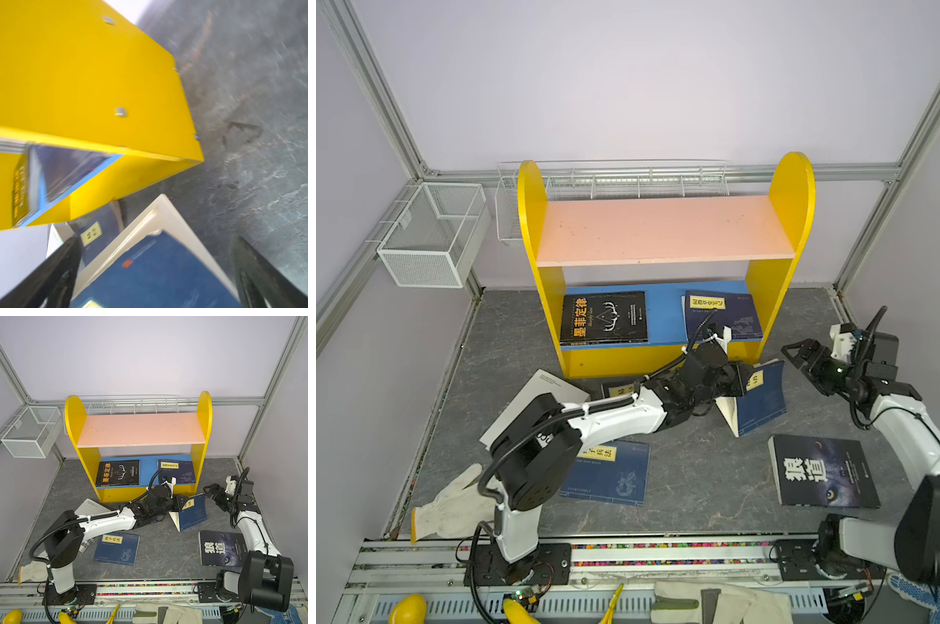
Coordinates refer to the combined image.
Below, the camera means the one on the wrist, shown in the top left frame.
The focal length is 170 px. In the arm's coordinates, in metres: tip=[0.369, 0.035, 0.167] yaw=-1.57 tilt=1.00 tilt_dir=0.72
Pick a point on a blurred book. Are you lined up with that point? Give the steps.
Blurred book: at (65, 164)
Going straight down, the gripper lands at: (249, 216)
Offset right in the picture ≈ -0.162 m
Offset up in the picture ≈ 0.058 m
Picture right, in the arm's axes = (cos(yaw), sin(yaw)) = (cos(-1.57), sin(-1.57)) = (0.001, -1.000)
Picture up, in the arm's axes = (-sin(yaw), cos(yaw)) = (1.000, 0.001)
Move = offset right · picture right + offset up · picture up = -0.162 · (0.001, -1.000) + 0.058 · (1.000, 0.001) = (0.058, 0.162) m
Goal = tip + move = (0.369, 0.035) + (0.058, 0.162) = (0.427, 0.197) m
Distance to move = √(0.058² + 0.162²) = 0.172 m
Lined up (within 0.02 m)? 0.172 ≥ 0.02, so no
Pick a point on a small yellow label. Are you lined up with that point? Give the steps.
Small yellow label: at (91, 232)
Going straight down, the gripper lands at: (249, 216)
Offset right in the picture ≈ -0.377 m
Offset up in the picture ≈ -0.070 m
Picture right, in the arm's axes = (cos(yaw), sin(yaw)) = (cos(-1.57), sin(-1.57)) = (0.001, -1.000)
Picture up, in the arm's axes = (-sin(yaw), cos(yaw)) = (1.000, 0.001)
Move = offset right · picture right + offset up · picture up = -0.377 · (0.001, -1.000) + (-0.070) · (1.000, 0.001) = (-0.070, 0.377) m
Goal = tip + move = (0.369, 0.035) + (-0.070, 0.377) = (0.299, 0.412) m
Distance to move = √((-0.070)² + 0.377²) = 0.383 m
Lined up (within 0.02 m)? 0.383 ≥ 0.02, so no
